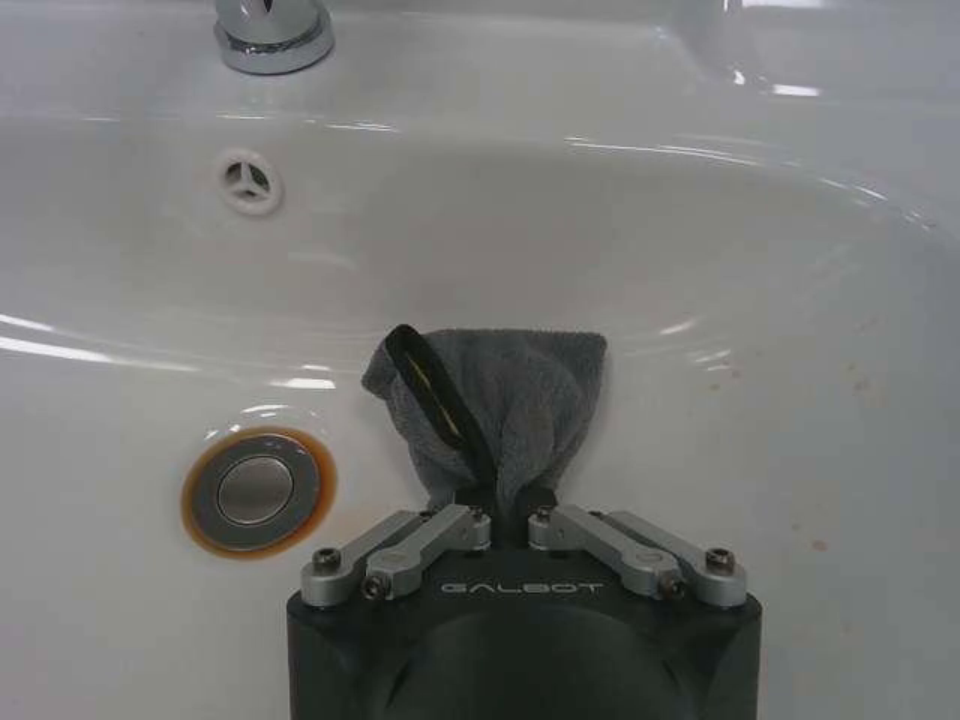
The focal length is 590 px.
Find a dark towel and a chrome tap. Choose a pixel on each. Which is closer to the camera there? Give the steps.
Dark towel: at (528, 383), depth: about 20.1 cm
Chrome tap: at (264, 36), depth: about 24.4 cm
Compare the depths: 20.1 < 24.4
Closer: dark towel
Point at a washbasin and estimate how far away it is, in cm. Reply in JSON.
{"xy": [758, 251], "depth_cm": 22.3}
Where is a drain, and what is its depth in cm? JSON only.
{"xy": [248, 180], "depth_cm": 24.2}
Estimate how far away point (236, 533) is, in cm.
25.8
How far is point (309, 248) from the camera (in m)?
0.258
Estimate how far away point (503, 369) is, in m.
0.204
